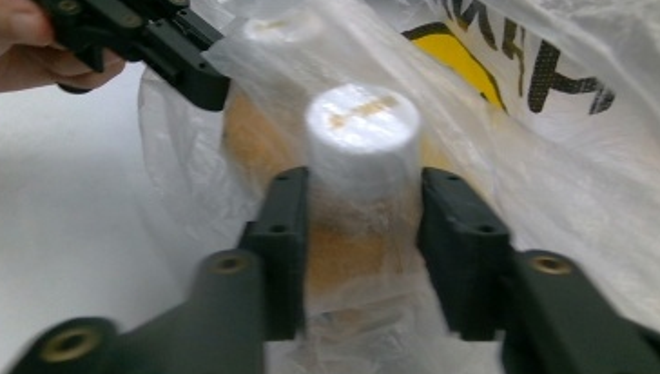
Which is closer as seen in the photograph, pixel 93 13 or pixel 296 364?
pixel 93 13

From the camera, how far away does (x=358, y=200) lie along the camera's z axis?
0.329 ft

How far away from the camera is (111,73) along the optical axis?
0.239m

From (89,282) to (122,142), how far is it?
143 mm

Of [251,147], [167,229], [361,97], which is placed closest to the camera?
[361,97]

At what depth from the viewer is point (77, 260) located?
26.5cm

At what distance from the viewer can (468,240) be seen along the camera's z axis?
0.074 meters

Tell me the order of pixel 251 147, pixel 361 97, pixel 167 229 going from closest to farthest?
pixel 361 97
pixel 251 147
pixel 167 229

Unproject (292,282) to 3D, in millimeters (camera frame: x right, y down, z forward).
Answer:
(-7, 18, 76)

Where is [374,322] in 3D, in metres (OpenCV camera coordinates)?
(0.015, 0.045, 0.133)

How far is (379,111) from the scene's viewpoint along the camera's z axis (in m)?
0.101

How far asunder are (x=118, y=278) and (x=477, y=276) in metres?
0.248

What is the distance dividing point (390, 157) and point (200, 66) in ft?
0.359

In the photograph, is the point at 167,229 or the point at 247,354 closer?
the point at 247,354

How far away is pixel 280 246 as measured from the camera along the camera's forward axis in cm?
7.4

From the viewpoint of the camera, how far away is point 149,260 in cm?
26.5

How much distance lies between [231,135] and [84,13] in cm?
8.4

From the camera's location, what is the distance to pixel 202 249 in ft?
0.884

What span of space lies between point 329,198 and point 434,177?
0.027m

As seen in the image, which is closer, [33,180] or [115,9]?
[115,9]

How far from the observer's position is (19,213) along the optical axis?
11.62 inches

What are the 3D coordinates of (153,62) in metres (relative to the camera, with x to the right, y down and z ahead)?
(-0.077, -0.054, 0.169)
